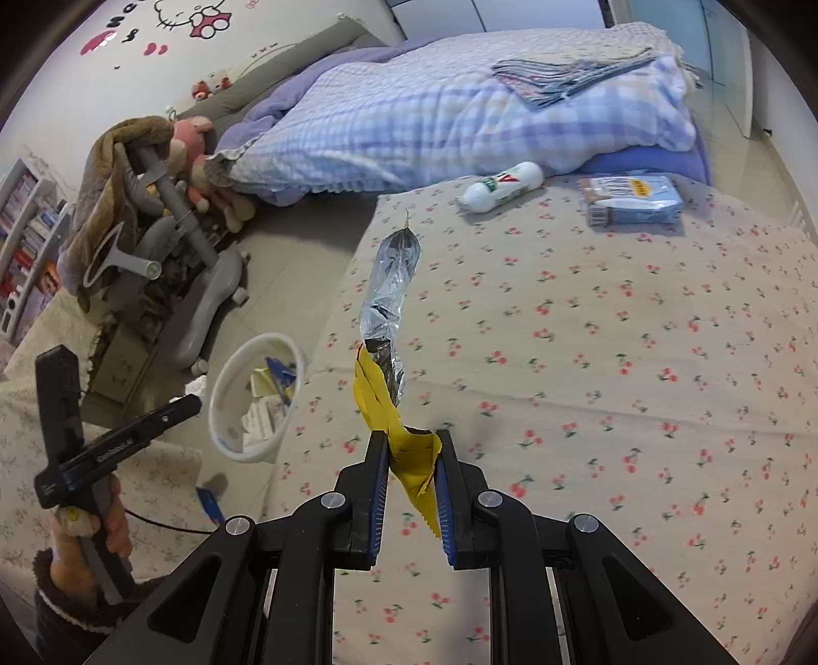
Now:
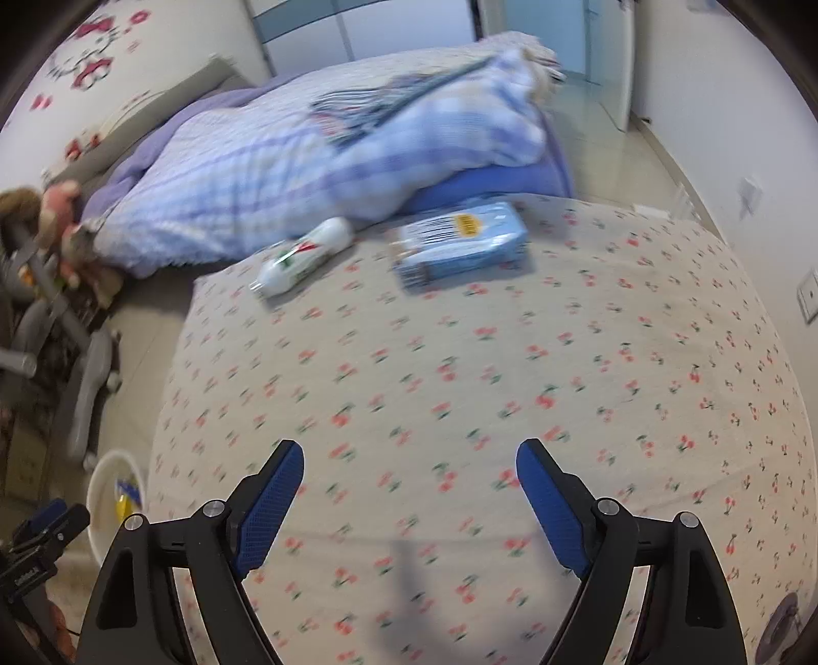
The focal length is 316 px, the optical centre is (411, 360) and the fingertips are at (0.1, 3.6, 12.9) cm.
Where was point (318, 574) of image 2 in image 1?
[508, 434]
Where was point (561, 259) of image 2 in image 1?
[703, 231]
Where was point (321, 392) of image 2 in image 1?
[525, 288]
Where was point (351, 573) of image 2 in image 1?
[539, 435]
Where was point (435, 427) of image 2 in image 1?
[618, 327]
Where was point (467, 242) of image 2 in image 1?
[641, 199]
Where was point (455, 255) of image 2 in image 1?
[632, 207]
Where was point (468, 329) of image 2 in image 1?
[640, 263]
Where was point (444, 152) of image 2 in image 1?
[624, 128]
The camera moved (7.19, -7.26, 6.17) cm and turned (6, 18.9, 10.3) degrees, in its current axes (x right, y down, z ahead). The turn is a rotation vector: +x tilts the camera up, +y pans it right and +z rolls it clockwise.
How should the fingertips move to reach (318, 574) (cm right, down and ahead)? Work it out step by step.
Same point in image 1: (508, 434)
Lens distortion: too large to triangulate
Estimated depth ≈ 17.4 cm
Right of the camera ≈ -6.4 cm
Down from the camera ≈ 14.7 cm
Offset = (right, down, depth) - fingertips = (-6.4, 14.7, 17.4) - (0.1, 3.6, 12.9) = (-6.5, 11.1, 4.5) cm
Between the fingers? no
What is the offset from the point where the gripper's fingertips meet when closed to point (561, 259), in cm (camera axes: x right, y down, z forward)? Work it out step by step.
Same point in image 1: (703, 231)
Lens distortion: too large to triangulate
Estimated depth ≈ 26.7 cm
Right of the camera ≈ 14.3 cm
Down from the camera ≈ -9.6 cm
Offset = (right, down, depth) - fingertips = (14.3, -9.6, 26.7) - (0.1, 3.6, 12.9) = (14.2, -13.2, 13.8) cm
Between the fingers? no
